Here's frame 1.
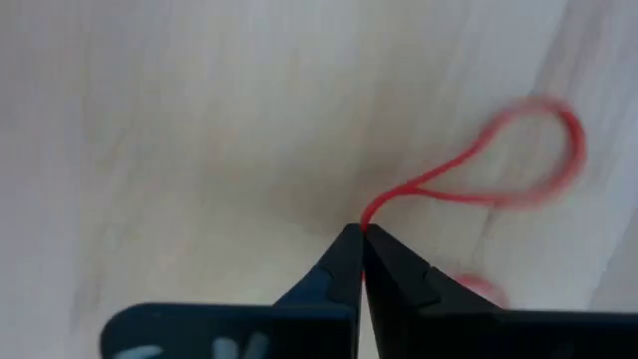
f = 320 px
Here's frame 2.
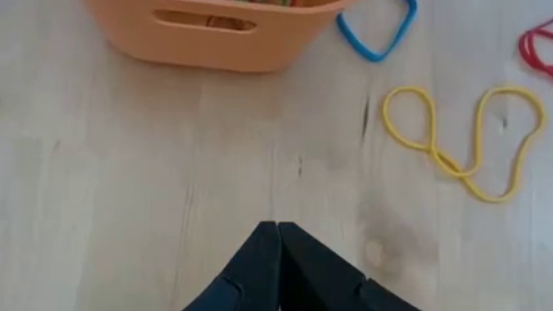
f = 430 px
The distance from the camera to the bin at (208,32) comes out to 19.6 centimetres.
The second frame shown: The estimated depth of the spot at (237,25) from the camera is 20.0 centimetres.
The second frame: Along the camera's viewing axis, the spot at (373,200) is 24.4 centimetres out.
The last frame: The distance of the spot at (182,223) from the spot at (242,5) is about 11.2 centimetres.
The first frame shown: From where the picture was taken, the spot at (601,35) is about 9.4 centimetres away.
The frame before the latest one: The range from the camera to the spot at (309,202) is 10.9 centimetres.
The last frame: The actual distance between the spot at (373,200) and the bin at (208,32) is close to 12.7 centimetres.
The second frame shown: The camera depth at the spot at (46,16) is 23.6 centimetres.
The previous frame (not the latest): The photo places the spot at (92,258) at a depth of 11.6 centimetres.
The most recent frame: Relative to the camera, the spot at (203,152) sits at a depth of 23.2 centimetres.
